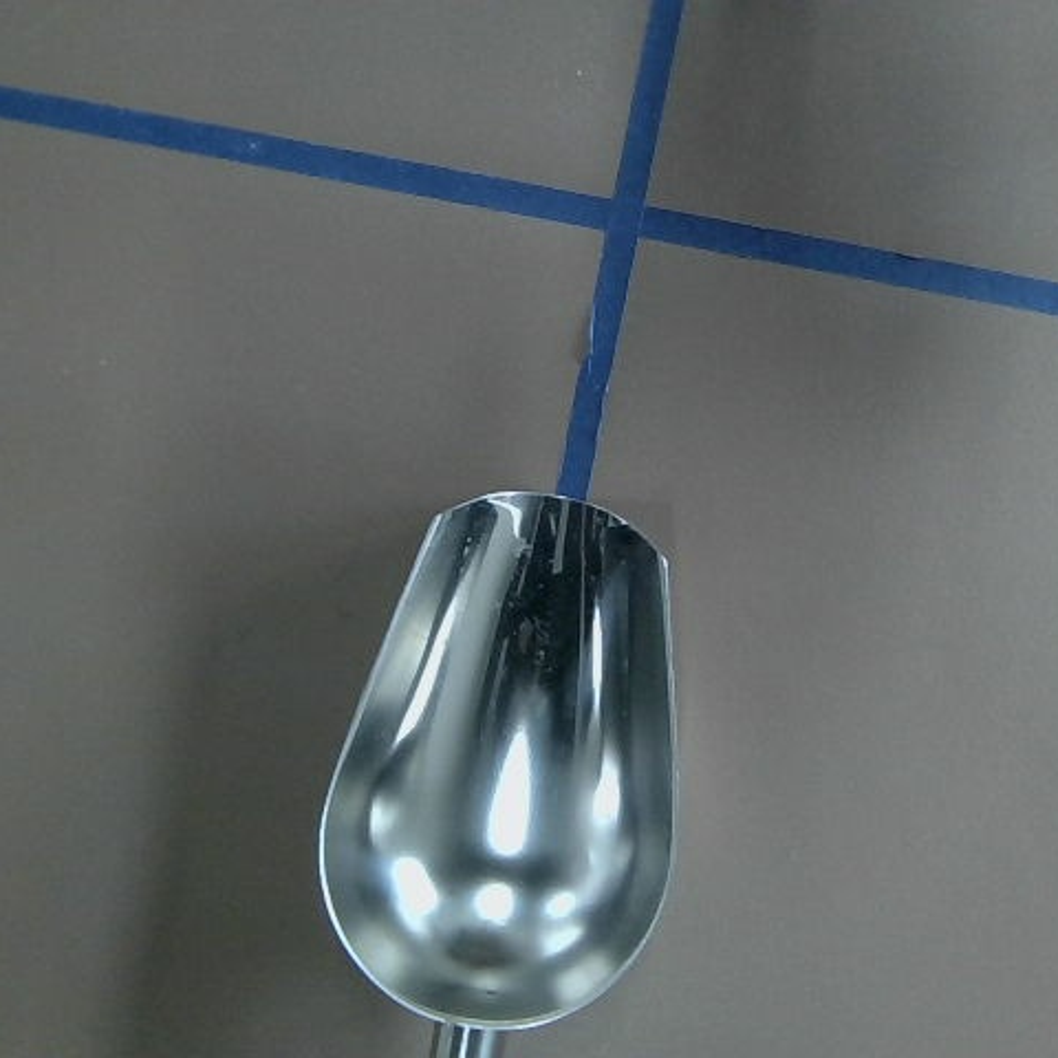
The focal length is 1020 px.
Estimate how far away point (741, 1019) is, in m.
0.317
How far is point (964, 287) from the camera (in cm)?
31.7
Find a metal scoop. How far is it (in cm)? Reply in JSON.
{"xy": [497, 827], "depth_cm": 29.3}
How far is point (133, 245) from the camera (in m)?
0.318
